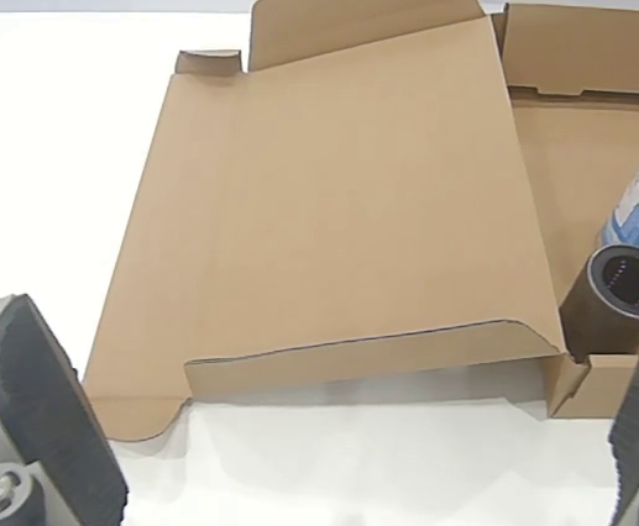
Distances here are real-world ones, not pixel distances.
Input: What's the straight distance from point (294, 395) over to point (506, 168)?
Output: 19.0 centimetres
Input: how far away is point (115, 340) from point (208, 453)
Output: 9.4 centimetres
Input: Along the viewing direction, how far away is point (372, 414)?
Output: 33.8 centimetres
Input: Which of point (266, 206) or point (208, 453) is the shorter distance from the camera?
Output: Point (208, 453)
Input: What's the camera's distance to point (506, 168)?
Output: 36.7 centimetres
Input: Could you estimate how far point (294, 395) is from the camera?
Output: 34.6 centimetres
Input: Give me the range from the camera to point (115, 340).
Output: 36.4 centimetres
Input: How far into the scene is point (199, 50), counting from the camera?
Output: 51.9 centimetres
